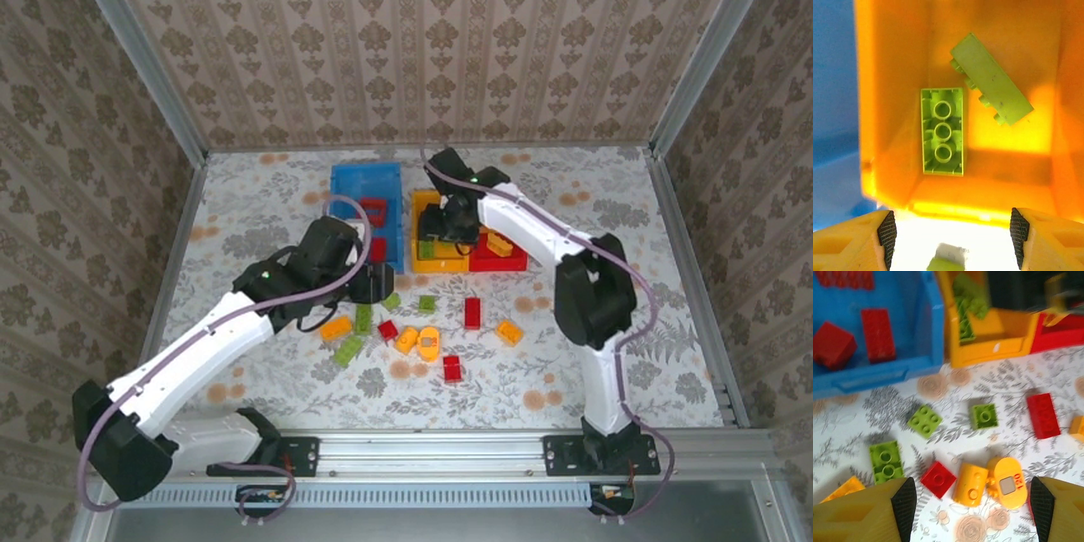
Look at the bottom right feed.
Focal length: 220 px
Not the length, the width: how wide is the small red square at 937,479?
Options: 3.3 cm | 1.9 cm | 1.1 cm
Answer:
3.3 cm
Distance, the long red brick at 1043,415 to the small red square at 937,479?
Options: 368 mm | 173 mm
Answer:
173 mm
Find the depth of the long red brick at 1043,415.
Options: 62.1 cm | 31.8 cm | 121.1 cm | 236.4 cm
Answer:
31.8 cm
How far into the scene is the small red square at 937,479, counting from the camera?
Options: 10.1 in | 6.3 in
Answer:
10.1 in
